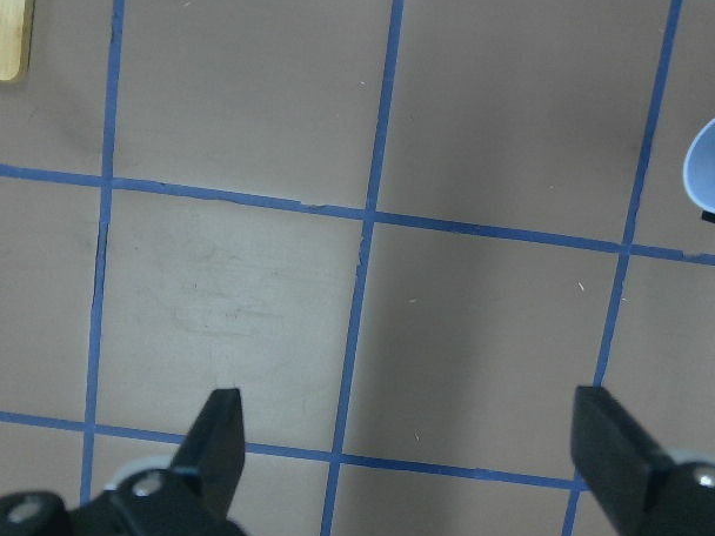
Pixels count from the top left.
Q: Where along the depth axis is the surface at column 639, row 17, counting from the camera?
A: 48.1 cm
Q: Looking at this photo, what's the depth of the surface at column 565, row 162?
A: 50.4 cm
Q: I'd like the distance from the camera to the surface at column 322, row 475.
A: 51.7 cm
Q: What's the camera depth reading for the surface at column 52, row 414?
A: 50.9 cm
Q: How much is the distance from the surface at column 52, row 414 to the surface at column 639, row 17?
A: 64.7 cm
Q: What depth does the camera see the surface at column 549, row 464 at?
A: 52.0 cm
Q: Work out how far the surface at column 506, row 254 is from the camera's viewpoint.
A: 50.7 cm
